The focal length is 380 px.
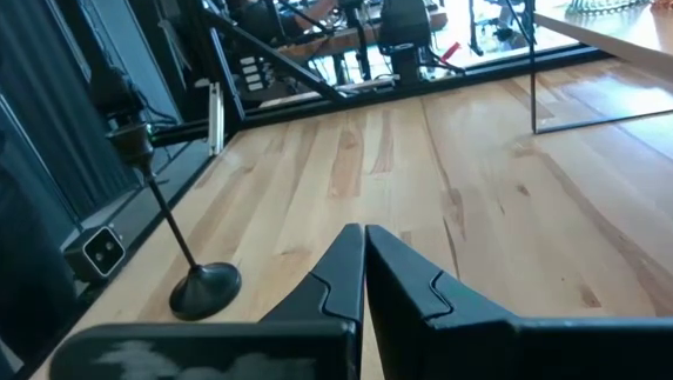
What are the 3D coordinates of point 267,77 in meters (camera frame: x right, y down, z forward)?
(-0.146, -0.238, 0.797)

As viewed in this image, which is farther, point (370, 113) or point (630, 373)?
point (370, 113)

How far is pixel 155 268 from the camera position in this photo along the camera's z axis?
419 mm

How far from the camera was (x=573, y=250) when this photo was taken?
0.304 meters

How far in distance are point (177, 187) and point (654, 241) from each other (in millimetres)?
589

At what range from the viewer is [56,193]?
241.3 centimetres

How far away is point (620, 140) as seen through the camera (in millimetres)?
425

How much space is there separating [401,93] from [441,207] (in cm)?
38.3

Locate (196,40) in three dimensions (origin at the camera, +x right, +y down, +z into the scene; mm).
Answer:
(-265, -283, 710)

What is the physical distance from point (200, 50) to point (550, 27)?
59.5 centimetres

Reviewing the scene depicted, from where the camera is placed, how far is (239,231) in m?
0.448

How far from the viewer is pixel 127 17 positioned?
2.730 metres

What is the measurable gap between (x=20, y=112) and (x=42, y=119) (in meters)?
0.124

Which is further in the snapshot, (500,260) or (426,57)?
(426,57)

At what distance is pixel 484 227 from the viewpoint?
0.353m

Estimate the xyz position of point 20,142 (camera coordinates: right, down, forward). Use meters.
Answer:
(-1.878, -0.279, 2.220)

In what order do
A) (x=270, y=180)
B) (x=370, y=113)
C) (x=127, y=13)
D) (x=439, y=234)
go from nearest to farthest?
1. (x=439, y=234)
2. (x=270, y=180)
3. (x=370, y=113)
4. (x=127, y=13)

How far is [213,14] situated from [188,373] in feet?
2.477

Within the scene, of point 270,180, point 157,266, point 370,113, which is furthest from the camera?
point 370,113

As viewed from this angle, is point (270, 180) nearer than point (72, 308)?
No

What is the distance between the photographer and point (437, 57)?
70.7cm

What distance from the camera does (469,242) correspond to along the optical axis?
34.1 cm

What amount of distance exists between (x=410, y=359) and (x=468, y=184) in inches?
14.94
